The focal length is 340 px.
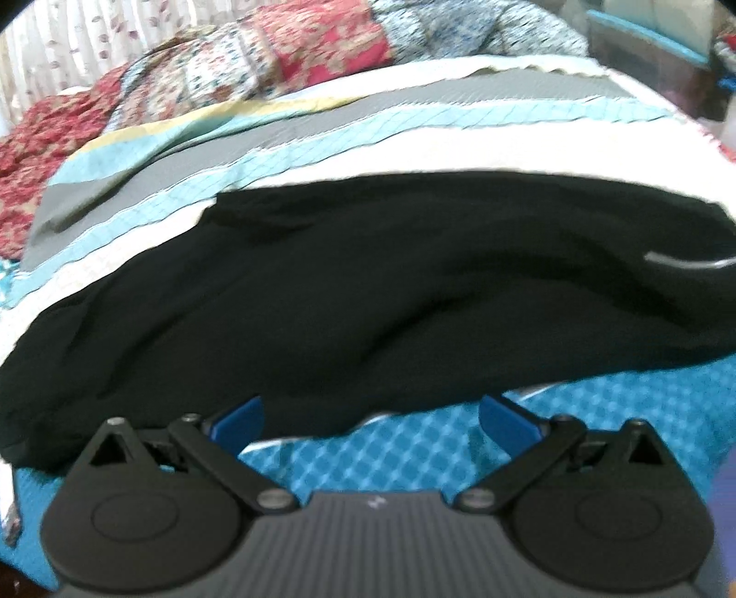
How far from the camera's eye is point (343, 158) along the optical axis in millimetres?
352

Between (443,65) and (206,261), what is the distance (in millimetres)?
528

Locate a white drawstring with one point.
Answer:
(681,262)

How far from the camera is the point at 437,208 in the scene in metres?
0.241

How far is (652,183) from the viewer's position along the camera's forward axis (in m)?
0.247

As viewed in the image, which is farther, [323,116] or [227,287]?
[323,116]

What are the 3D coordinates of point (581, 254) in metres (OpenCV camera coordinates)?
(0.138, -0.039, 0.196)

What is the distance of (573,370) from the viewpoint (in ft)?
0.562

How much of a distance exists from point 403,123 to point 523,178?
0.190m

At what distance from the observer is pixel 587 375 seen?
0.553 ft

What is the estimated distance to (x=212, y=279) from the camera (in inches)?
9.78

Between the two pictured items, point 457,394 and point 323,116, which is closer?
point 457,394

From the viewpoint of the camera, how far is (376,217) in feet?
0.811

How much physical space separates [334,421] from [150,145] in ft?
1.947

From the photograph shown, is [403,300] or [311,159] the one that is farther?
[311,159]

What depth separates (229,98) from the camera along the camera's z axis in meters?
0.474

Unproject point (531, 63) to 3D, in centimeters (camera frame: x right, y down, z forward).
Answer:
(29.9, -47.4, 46.8)

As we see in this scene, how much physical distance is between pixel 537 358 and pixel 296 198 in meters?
0.222
